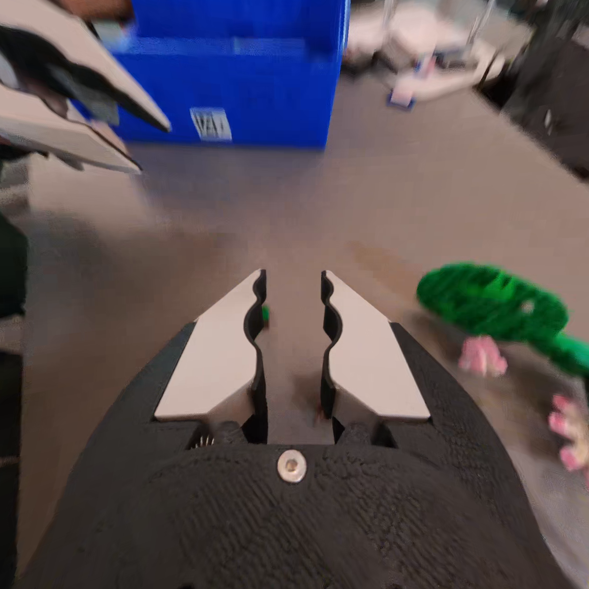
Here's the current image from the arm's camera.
Operator: what depth is the surface at (321,269) at
Use inches.
Robot: 9.4in.
Operator: Calculate the distance from the surface at (288,178) to the surface at (321,269). Use inches.
Robot: 4.9in.
Operator: Order the surface at (55,373) and the surface at (288,178) by distance to the camera: which is closest?
Robot: The surface at (55,373).
Operator: How far is it from the surface at (471,271) over to the surface at (55,373) (inches)?
Robot: 13.1in.
Operator: Let me know the depth of the surface at (412,259). Use inches.
Robot: 9.5in.
Operator: Between the surface at (471,271) and the surface at (362,142), which is further from where the shot was taken?
Robot: The surface at (362,142).
Operator: If I drew a straight line from the surface at (31,414) to the surface at (412,259), how long would it be (inches)?
Robot: 13.8in.
